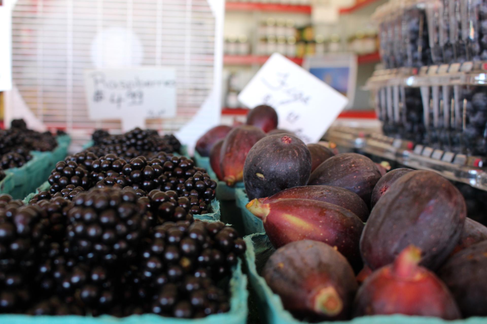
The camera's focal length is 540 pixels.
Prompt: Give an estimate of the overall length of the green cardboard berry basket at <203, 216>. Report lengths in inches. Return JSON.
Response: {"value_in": 4.2}

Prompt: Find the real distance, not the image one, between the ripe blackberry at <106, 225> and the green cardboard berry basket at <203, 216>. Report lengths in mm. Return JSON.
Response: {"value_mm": 75}

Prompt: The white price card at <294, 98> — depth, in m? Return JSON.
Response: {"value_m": 0.487}

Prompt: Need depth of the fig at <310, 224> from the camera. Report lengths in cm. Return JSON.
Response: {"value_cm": 24.3}

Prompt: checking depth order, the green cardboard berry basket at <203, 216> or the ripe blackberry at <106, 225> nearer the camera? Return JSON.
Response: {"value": "ripe blackberry"}

